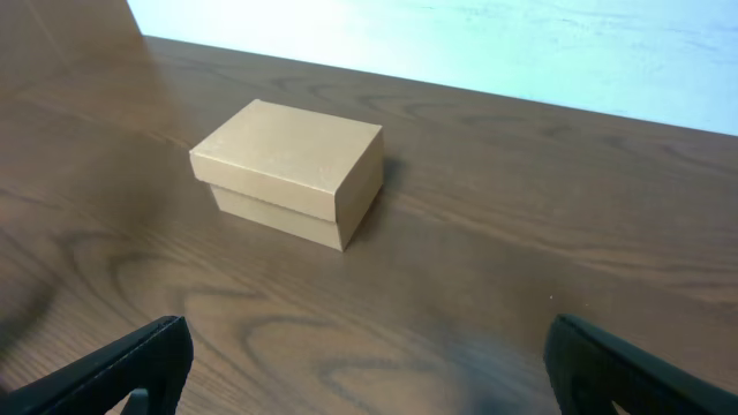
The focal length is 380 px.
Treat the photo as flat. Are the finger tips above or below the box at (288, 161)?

Below

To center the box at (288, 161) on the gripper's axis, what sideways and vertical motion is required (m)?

0.089 meters to the left / 0.059 meters down

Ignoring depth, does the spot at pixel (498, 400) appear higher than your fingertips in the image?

No

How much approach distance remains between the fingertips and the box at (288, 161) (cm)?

About 33.3 centimeters

